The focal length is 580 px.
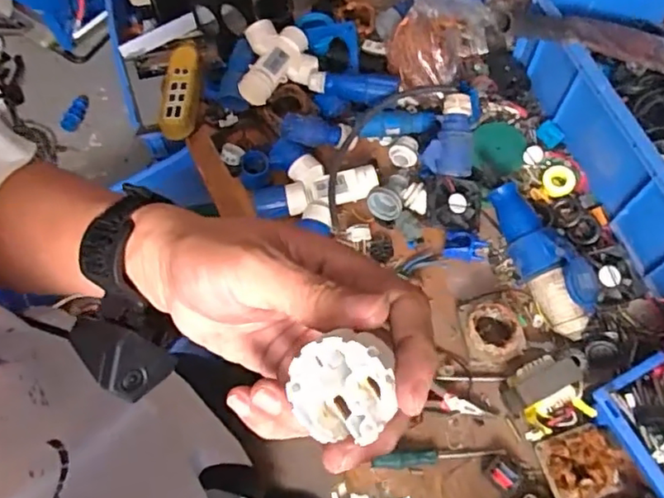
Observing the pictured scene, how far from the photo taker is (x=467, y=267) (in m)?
0.882

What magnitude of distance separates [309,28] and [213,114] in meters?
0.221

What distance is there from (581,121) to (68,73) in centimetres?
169.4

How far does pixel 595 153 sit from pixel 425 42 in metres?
0.306

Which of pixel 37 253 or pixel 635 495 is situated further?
pixel 635 495

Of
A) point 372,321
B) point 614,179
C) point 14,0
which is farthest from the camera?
point 14,0

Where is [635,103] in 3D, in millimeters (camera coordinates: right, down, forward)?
(480, -231, 904)

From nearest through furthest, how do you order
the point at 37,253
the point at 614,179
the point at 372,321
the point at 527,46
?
the point at 372,321, the point at 37,253, the point at 614,179, the point at 527,46

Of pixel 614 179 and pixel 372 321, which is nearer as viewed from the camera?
pixel 372 321

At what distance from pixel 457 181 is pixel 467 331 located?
233 millimetres

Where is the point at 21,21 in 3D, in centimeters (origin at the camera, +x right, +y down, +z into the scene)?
(-101.9, -74.7, 188.3)

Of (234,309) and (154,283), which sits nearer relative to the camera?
(234,309)

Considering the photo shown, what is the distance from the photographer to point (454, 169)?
2.845 feet

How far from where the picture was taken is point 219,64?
97.3 centimetres

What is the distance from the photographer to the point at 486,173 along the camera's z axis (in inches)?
35.57

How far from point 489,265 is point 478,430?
0.783ft

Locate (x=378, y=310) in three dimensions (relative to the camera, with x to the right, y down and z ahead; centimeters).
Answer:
(1.6, 2.1, 20.1)

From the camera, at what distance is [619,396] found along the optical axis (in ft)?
2.357

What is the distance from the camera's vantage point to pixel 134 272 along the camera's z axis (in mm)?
284

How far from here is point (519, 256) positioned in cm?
81.9

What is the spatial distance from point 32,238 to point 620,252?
0.767 meters

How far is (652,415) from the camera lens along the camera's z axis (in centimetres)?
68.0

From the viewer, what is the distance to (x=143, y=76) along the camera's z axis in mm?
1403
